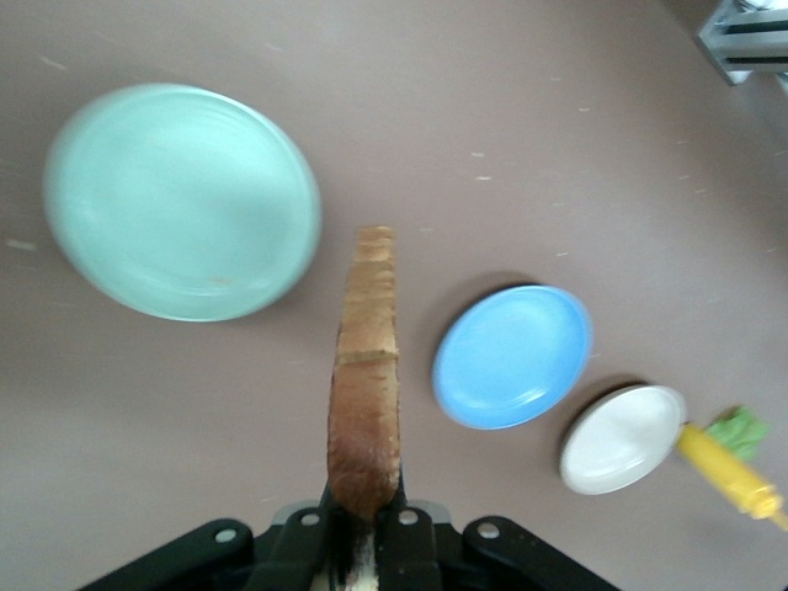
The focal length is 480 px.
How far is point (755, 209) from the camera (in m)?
0.588
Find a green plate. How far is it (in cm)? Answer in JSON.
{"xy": [181, 200], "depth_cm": 40.6}
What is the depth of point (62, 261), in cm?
41.1
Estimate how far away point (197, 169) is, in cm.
39.9
